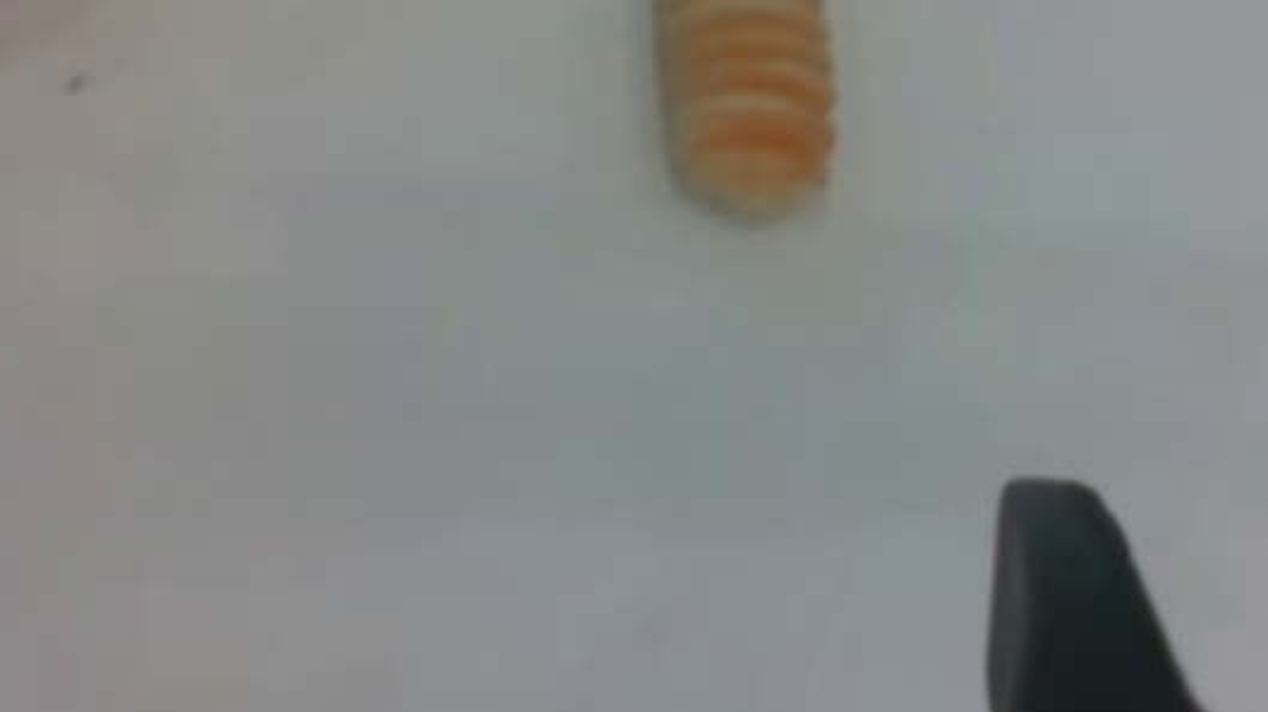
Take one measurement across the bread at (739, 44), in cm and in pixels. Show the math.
Real size ≈ 6.3 cm
Endpoints: (654, 51), (826, 37)
Size in the image = sqrt((826 - 654)^2 + (51 - 37)^2) = 173 px
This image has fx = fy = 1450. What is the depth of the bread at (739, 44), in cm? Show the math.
Depth = focal length * real size / size in the image = 1450 * 6.3 / 173 = 52.8 cm
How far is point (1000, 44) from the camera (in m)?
0.576
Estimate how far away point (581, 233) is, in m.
0.515
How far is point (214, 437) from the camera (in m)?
0.466
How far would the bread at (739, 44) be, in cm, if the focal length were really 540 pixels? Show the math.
Depth = focal length * real size / size in the image = 540 * 6.3 / 173 = 19.7 cm
